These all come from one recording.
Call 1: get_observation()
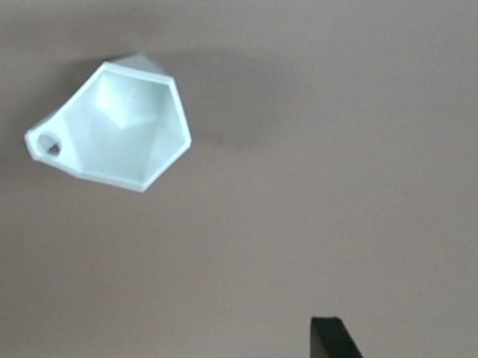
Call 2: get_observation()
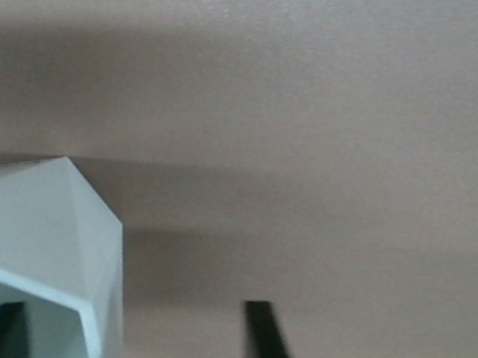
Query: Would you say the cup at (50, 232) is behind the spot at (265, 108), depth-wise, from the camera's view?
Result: no
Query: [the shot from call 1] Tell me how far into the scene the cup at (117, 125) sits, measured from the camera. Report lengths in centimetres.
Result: 45.3 centimetres
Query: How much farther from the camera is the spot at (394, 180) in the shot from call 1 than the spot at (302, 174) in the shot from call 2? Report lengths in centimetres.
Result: 30.3 centimetres
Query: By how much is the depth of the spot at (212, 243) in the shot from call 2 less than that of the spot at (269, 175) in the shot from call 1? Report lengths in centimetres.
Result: 28.5 centimetres
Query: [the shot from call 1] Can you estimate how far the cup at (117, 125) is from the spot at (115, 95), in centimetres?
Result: 2.3 centimetres
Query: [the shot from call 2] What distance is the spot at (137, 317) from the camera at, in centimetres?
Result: 22.8 centimetres
